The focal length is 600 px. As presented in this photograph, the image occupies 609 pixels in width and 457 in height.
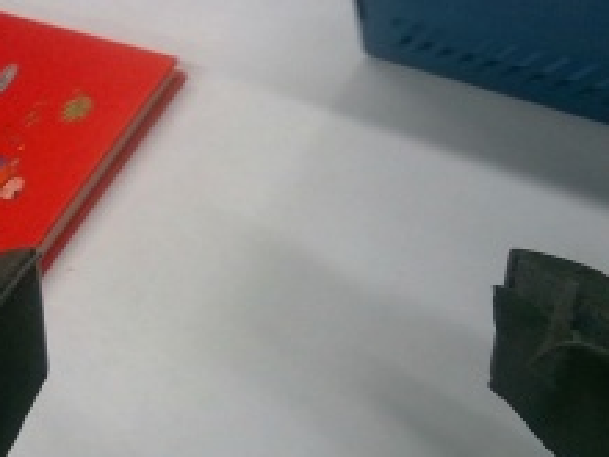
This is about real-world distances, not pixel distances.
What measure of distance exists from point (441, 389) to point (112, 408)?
0.086m

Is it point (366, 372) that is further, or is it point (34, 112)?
point (34, 112)

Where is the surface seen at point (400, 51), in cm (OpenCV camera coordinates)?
(2.8, -5.3, 18.8)

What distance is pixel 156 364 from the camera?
0.534 feet

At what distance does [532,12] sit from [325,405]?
105 mm

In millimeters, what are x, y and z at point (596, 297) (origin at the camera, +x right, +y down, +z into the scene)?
(36, 9, 81)

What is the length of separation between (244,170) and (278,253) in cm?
3.2

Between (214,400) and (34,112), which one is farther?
(34,112)

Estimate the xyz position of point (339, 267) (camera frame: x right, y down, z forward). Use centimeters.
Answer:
(0.9, 1.1, 16.6)

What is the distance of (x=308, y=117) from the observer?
0.632ft

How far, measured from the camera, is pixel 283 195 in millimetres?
181

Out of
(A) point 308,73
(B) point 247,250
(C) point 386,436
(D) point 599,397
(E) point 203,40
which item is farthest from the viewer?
(E) point 203,40

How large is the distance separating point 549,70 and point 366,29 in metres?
0.053

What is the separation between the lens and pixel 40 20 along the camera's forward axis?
0.830 feet

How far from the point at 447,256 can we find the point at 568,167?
39mm

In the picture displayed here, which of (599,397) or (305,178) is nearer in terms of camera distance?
(599,397)

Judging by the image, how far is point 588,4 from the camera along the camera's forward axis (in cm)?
14.1

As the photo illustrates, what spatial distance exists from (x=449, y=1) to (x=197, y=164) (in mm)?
86

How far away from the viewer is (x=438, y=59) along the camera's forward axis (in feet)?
0.595

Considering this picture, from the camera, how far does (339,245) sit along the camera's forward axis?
0.169 metres

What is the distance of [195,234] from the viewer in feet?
0.594

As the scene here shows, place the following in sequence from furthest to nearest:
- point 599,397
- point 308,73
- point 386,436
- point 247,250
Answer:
1. point 308,73
2. point 247,250
3. point 386,436
4. point 599,397

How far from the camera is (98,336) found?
171 millimetres
